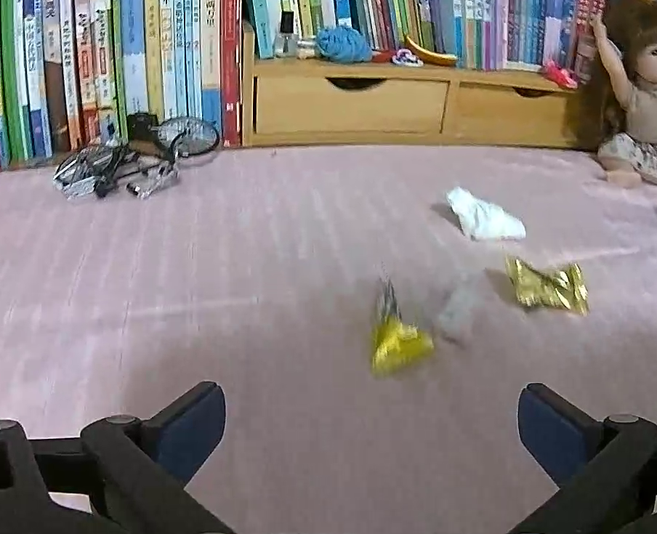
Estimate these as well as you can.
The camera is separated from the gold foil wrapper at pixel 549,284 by 35.8 centimetres.
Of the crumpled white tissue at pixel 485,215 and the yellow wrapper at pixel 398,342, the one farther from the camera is the crumpled white tissue.
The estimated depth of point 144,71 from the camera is 58.4 centimetres.
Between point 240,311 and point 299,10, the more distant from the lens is point 299,10.
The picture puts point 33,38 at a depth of 50.3 centimetres.
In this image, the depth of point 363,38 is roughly 59.7 centimetres.
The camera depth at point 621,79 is 56.6 centimetres.
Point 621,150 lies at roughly 60.2 centimetres from the camera.
